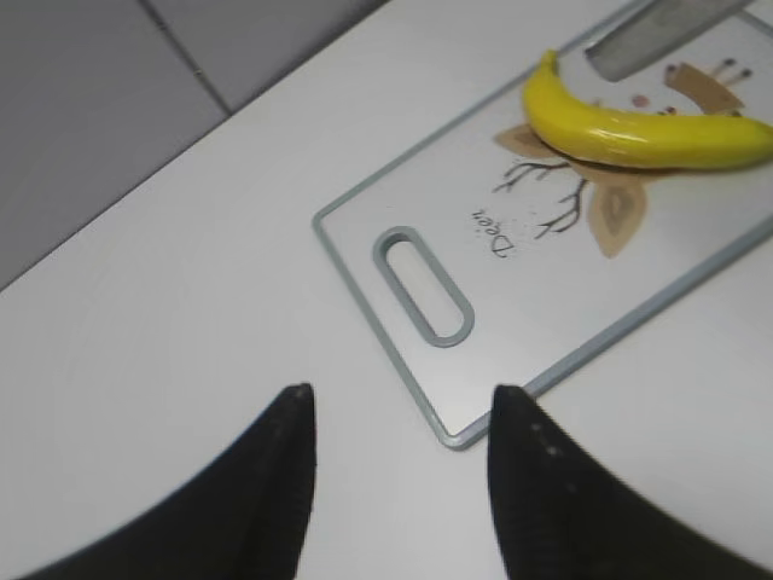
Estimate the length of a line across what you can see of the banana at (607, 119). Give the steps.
Real span: about 15.8 cm
Opposite edges: (523, 90), (742, 165)
Apparent span = sqrt((742 - 523)^2 + (165 - 90)^2) = 231 px
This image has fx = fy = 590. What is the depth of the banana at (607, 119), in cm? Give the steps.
Distance from the camera = focal length * real span / apparent span = 590 * 15.8 / 231 = 40.4 cm
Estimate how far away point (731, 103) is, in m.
0.42
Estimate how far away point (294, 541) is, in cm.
10.3
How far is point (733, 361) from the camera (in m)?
0.35
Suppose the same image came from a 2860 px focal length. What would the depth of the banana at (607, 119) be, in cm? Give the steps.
Distance from the camera = focal length * real span / apparent span = 2860 * 15.8 / 231 = 195.6 cm
